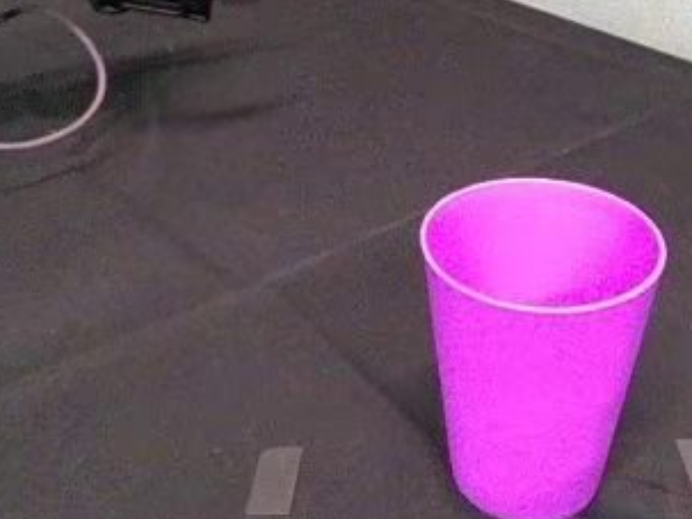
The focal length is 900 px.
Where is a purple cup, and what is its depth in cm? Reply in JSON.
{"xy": [544, 268], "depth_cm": 26.8}
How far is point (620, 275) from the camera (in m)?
0.25
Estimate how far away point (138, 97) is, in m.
0.51
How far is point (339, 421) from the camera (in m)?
0.29
